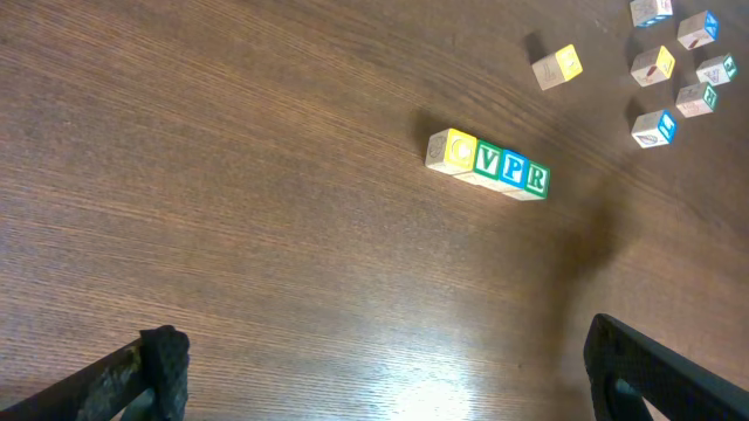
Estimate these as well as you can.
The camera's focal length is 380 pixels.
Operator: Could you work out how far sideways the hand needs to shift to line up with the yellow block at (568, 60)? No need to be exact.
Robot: 8 inches to the right.
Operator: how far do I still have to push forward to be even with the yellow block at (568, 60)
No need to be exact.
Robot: About 14 inches.
